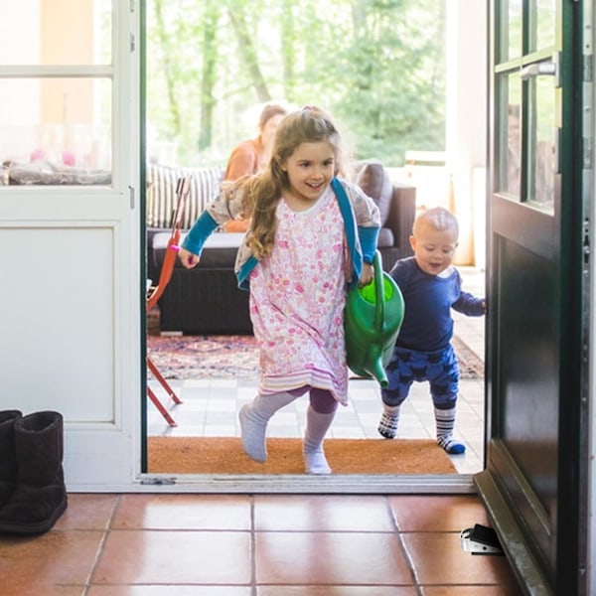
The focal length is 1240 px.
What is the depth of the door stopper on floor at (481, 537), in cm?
332.0
